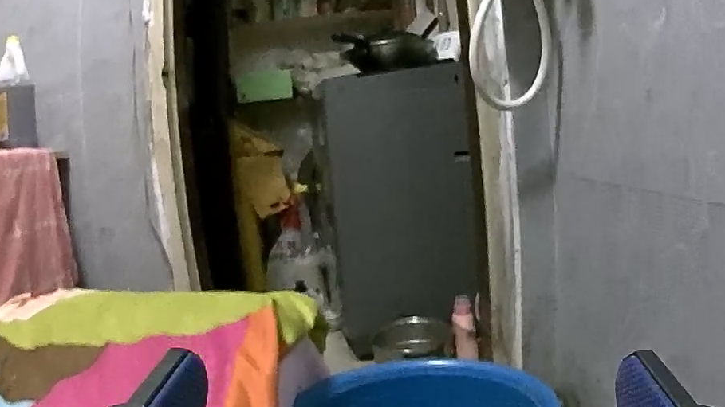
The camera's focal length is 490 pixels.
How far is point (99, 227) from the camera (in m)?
0.897
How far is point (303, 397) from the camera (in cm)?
46.5
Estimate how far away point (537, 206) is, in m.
1.045
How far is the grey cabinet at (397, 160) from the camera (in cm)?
140.4
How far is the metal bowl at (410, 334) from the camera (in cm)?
140.1
